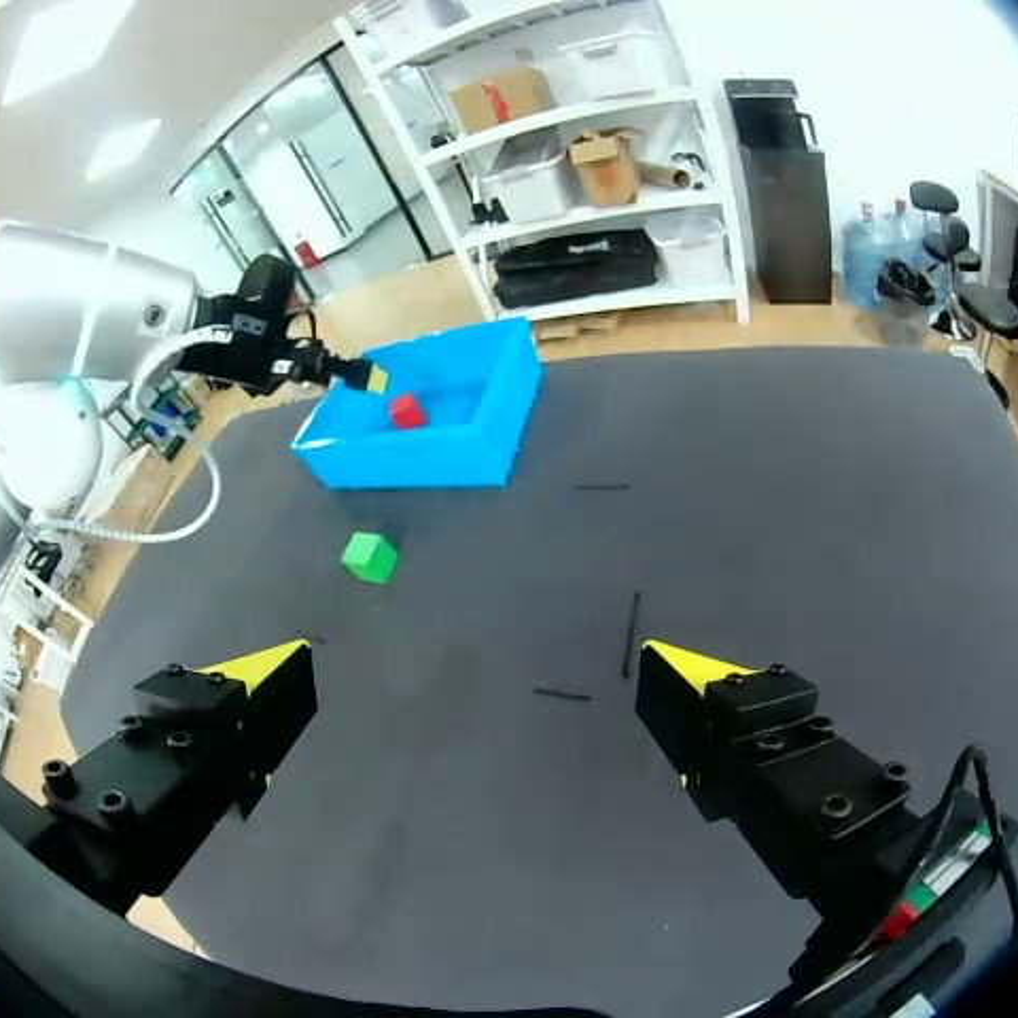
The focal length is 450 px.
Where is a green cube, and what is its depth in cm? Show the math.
Position in the image: (367, 556)
Edges: (346, 546), (394, 569)
Apparent size = √((394 - 346)² + (569 - 546)²) = 53 px
Real size ≈ 4.5 cm
Distance from the camera = focal length · real size / apparent size = 450 · 4.5 / 53 = 38.2 cm
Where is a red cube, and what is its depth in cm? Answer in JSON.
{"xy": [404, 412], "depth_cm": 47.0}
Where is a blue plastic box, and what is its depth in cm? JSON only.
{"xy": [384, 457], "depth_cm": 39.4}
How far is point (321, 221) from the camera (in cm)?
329.4
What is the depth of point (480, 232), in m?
1.600
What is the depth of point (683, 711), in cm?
8.3
